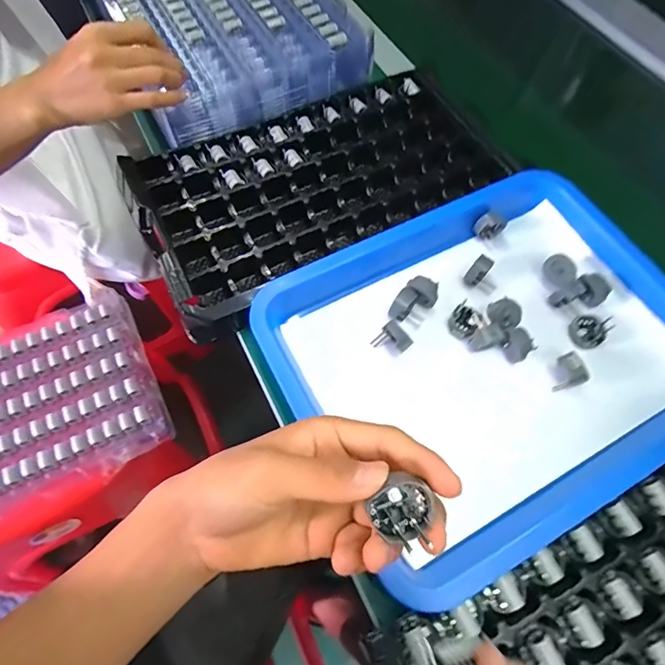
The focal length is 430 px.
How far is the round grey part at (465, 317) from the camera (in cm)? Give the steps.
Edge pixels: (451, 333), (476, 310)
Physical size: about 3.0 cm
Size in pixels = sqrt((476 - 451)^2 + (333 - 310)^2) = 34 px
Distance = focal length * physical size / size in pixels = 430 * 3.0 / 34 = 37.9 cm
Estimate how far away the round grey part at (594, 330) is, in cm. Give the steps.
Edge pixels: (568, 326), (614, 326)
Physical size: about 3.9 cm
Size in pixels = 614 - 568 = 46 px
Distance = focal length * physical size / size in pixels = 430 * 3.9 / 46 = 36.5 cm
